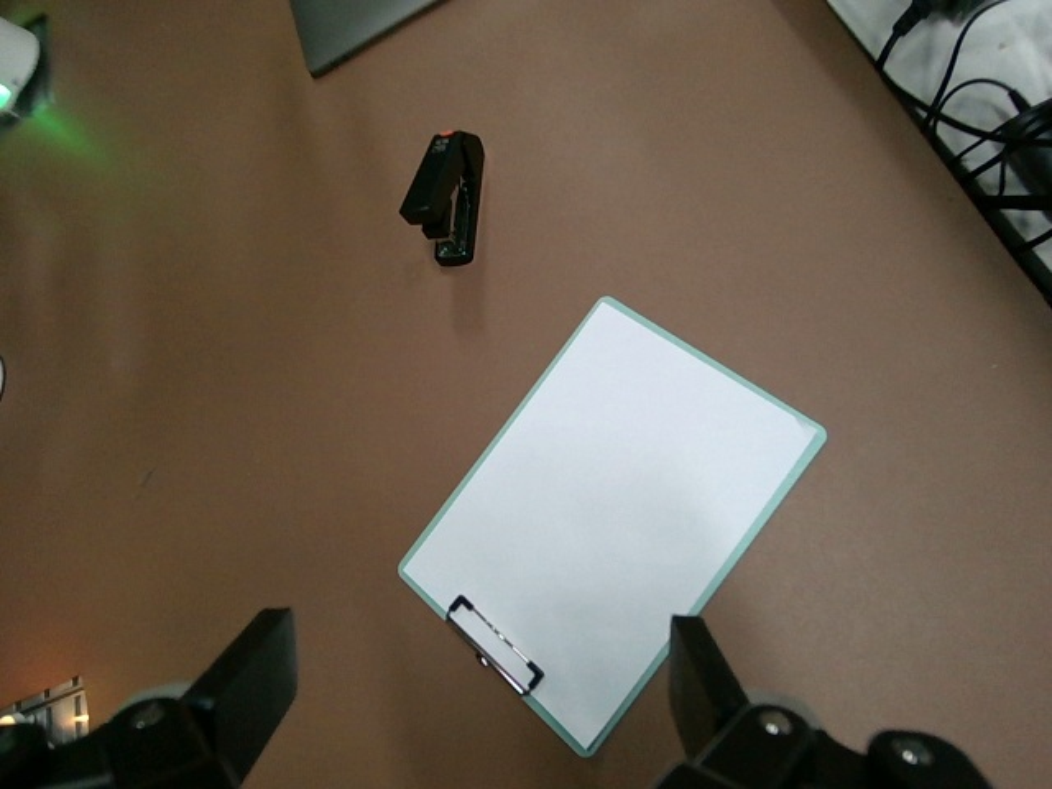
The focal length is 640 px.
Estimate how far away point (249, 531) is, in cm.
62.6
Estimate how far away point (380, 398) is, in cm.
62.0
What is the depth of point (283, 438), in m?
0.644
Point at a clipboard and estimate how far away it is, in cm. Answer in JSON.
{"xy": [630, 480], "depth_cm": 51.8}
